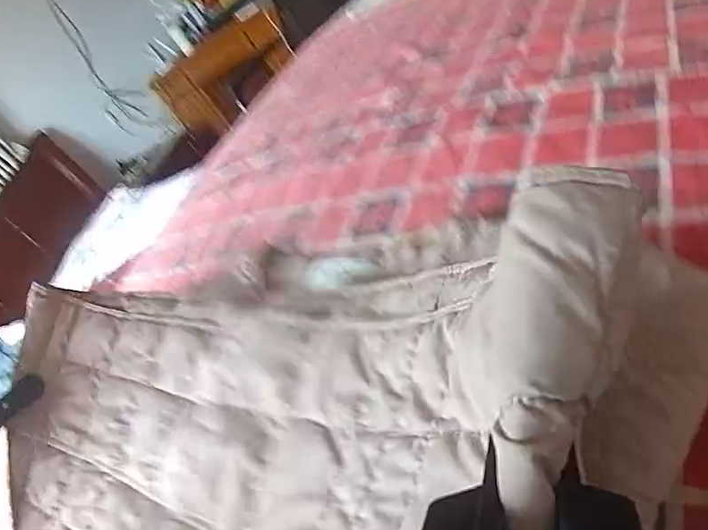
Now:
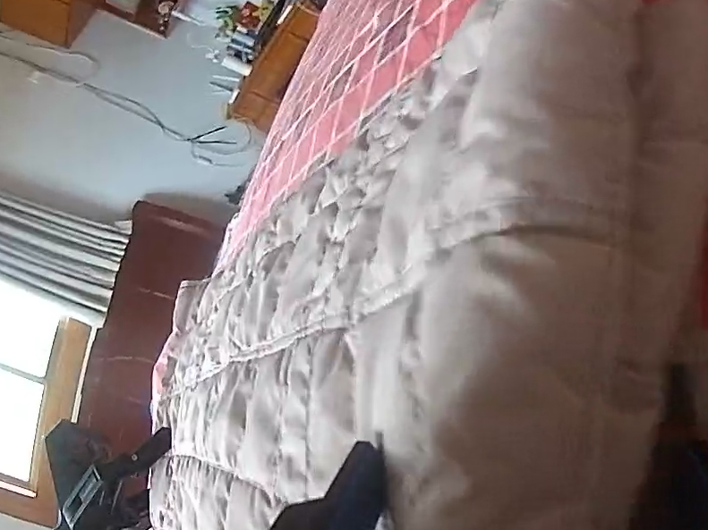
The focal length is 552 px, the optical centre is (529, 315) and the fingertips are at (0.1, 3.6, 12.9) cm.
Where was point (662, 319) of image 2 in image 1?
[673, 472]
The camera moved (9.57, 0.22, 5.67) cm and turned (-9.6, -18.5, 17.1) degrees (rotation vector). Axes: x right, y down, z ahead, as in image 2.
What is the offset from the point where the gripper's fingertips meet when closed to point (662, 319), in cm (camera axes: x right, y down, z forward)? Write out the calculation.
Match in image 1: (673, 472)
Lens distortion: small
Without the rotation = (673, 472) rotated by (9.6, 18.5, -17.1) degrees = (913, 310)
Shift in x = 913 − 662 = 251 px
Pixels from centre = 913 − 529 = 384 px
Depth = (focal length × move right − pixels from centre × move ahead) ÷ shift = (552 × 9.57 − 384 × 5.67) ÷ 251 = (5282.64 − 2177.28) ÷ 251 = 3105.36 ÷ 251 = 12.4 cm
Right of the camera = (x − centre x) × depth ÷ focal length = (662 − 529) × 12.4 ÷ 552 = 3.0 cm
Down from the camera = (y − centre y) × depth ÷ focal length = (319 − 315) × 12.4 ÷ 552 = 0.1 cm
Offset = (right, down, depth) − fingertips = (3.0, 0.1, 12.4) − (0.1, 3.6, 12.9) = (2.9, -3.5, -0.5) cm
Would the fingertips close on that exact spot? no
